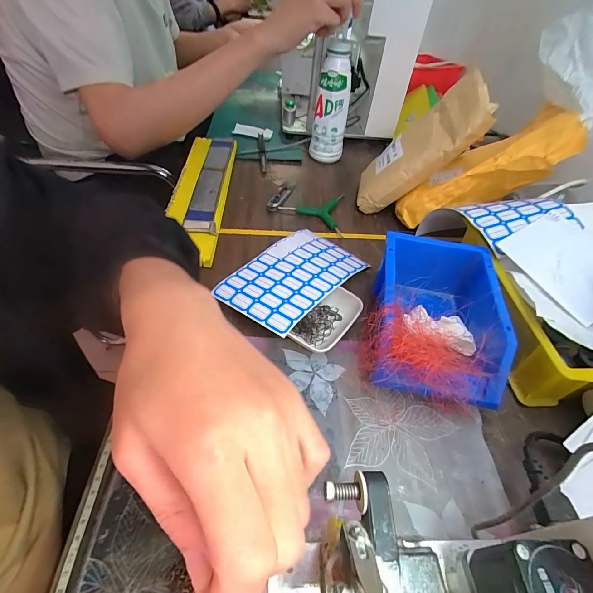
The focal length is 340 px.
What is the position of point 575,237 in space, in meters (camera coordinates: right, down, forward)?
(0.327, -0.069, 0.392)

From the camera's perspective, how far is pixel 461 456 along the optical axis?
31.7 centimetres

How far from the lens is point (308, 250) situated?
1.548 ft

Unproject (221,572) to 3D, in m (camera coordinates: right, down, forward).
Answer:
(-0.023, 0.085, 0.103)

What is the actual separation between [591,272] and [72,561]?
0.544 metres

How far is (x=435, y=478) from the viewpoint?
0.302 m

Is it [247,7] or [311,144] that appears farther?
[247,7]

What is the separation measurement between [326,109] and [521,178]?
0.351 m

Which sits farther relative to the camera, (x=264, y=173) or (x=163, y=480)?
(x=264, y=173)

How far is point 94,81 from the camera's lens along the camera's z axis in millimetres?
537

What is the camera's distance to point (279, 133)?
2.394 ft

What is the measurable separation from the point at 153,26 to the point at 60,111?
259mm

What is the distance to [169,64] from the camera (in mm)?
753

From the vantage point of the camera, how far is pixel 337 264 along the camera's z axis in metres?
0.452

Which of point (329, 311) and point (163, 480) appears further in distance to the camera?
point (329, 311)

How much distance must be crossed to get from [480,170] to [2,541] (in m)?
0.663

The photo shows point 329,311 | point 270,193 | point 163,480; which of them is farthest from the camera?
point 270,193

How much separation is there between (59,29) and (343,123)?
1.549 feet

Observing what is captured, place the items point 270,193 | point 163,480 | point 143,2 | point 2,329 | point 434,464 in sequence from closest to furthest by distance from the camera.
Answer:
point 163,480
point 2,329
point 434,464
point 270,193
point 143,2

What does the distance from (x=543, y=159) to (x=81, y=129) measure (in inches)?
33.22

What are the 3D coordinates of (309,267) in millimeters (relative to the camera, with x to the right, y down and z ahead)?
(17, -38, 439)

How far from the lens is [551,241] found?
1.269 feet

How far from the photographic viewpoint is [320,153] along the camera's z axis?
0.680 m
